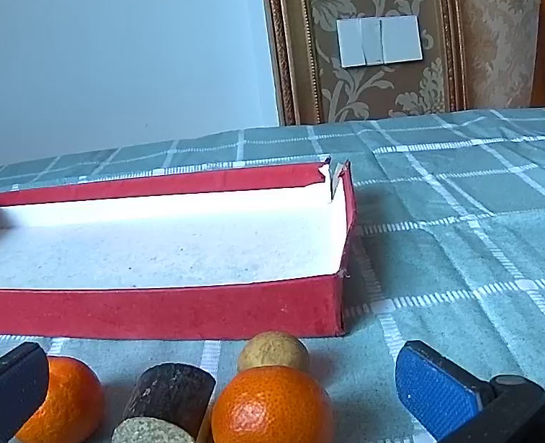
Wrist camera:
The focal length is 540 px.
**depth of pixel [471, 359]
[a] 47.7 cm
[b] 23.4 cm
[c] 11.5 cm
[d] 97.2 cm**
[b] 23.4 cm

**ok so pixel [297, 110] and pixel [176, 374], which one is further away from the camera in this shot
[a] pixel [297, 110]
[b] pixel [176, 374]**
[a] pixel [297, 110]

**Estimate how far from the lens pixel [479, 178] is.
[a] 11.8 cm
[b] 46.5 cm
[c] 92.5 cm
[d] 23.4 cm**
[b] 46.5 cm

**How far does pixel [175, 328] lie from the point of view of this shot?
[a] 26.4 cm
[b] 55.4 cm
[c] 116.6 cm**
[a] 26.4 cm

